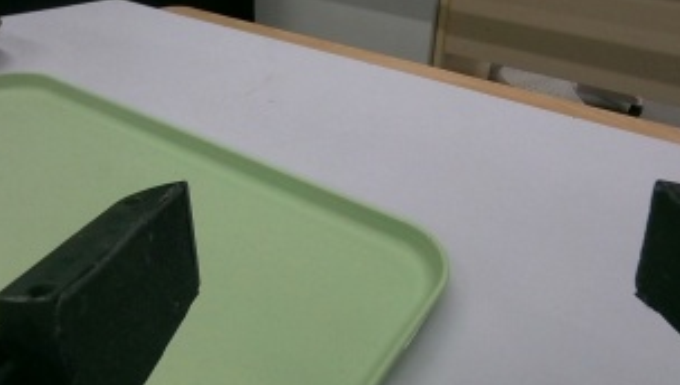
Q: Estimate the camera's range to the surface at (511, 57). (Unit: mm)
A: approx. 1379 mm
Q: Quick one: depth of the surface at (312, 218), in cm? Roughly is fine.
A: approx. 26 cm
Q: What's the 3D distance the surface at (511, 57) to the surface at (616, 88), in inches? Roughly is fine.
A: approx. 12 in
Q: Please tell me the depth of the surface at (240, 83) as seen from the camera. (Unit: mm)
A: approx. 423 mm
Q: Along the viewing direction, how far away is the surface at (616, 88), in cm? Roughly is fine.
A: approx. 125 cm
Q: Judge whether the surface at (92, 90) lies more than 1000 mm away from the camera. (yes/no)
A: no
